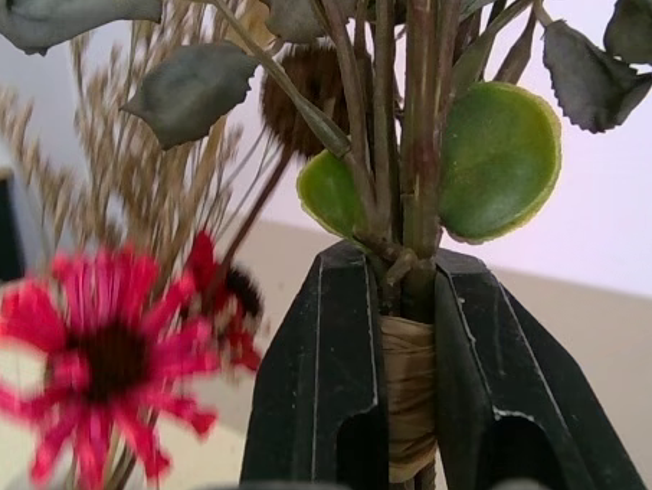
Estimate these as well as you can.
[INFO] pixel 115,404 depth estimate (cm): 14.9
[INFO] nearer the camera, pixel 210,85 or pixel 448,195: pixel 448,195
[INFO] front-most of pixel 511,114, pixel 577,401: pixel 577,401
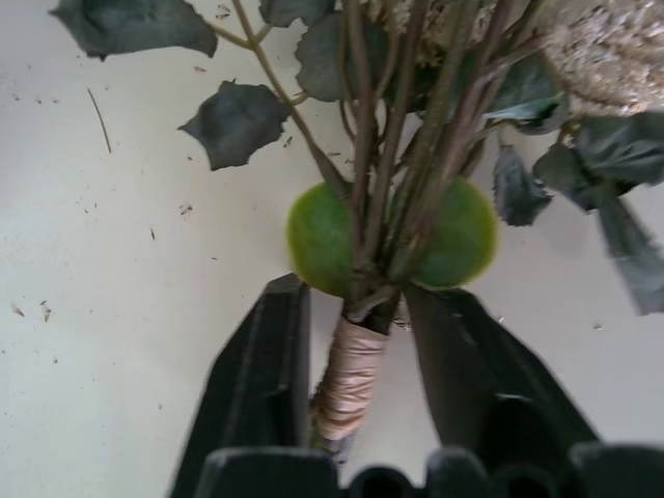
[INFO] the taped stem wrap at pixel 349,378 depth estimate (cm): 9.4
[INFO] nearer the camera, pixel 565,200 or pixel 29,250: pixel 565,200
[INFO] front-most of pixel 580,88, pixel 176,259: pixel 580,88
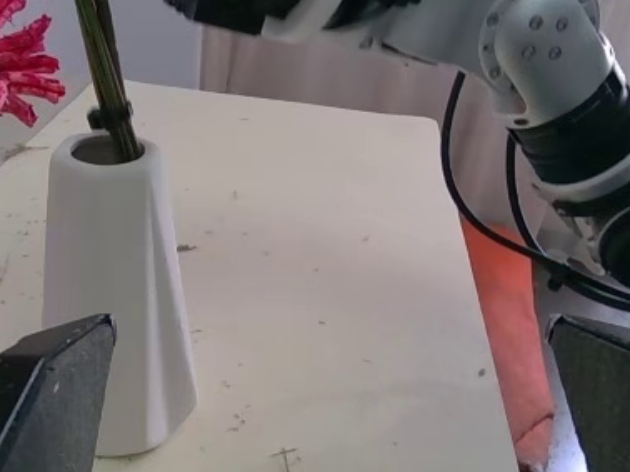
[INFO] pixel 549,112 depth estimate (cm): 30.8
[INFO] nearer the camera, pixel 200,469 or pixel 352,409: pixel 200,469
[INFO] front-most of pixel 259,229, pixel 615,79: pixel 615,79
